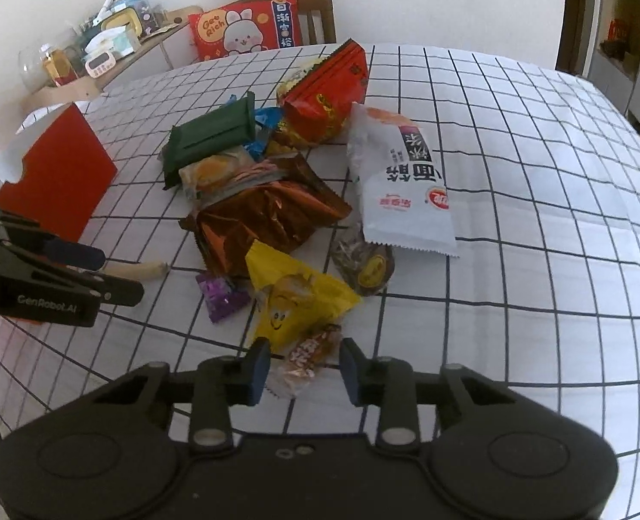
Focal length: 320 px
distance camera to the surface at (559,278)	17.1 centimeters
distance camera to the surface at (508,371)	14.7 centimeters
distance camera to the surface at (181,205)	25.7 centimeters
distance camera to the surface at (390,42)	89.2 centimeters
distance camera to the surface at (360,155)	20.9 centimeters
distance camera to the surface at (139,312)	20.3 centimeters
